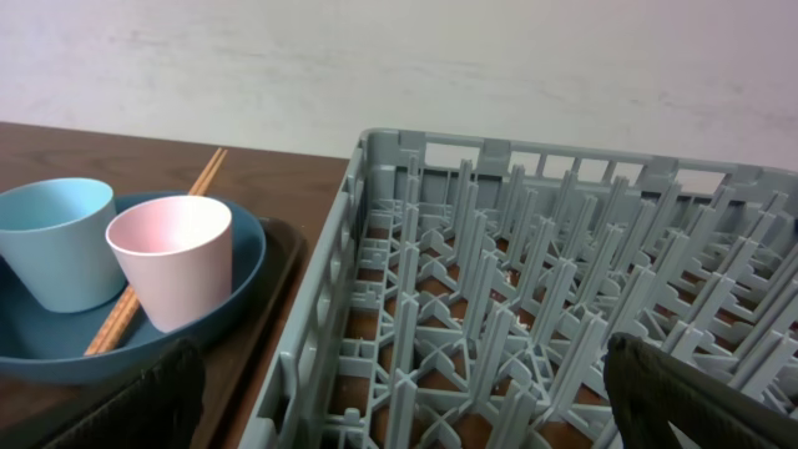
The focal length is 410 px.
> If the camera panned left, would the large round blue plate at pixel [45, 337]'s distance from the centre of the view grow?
no
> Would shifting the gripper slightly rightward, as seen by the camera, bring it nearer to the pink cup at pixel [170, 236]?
no
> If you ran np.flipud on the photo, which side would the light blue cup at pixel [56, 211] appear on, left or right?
left
